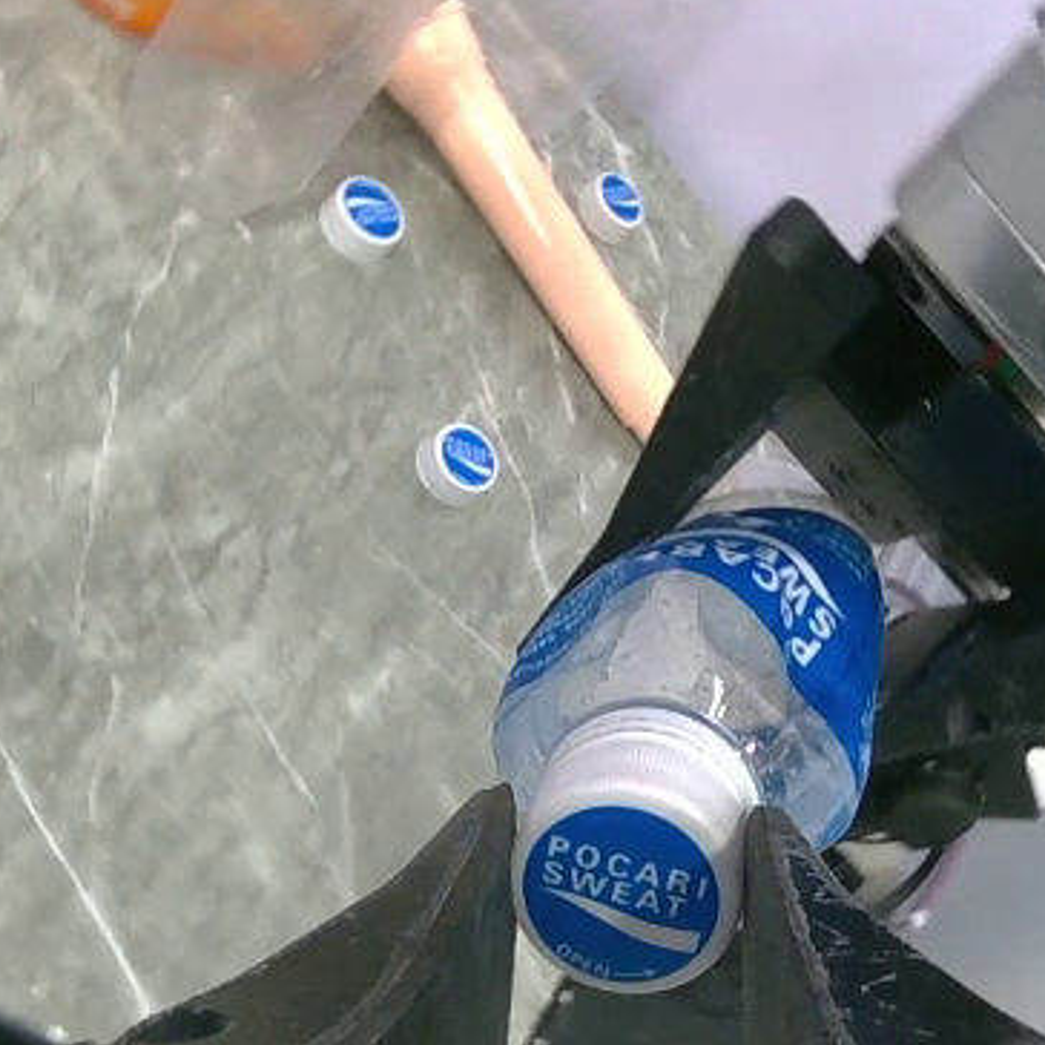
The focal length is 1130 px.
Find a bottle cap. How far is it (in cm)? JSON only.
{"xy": [455, 463], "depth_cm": 44.4}
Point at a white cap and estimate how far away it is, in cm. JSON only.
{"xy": [635, 825], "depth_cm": 13.2}
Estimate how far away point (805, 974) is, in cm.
8.8
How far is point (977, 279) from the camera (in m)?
0.123
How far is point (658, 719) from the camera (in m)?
0.146
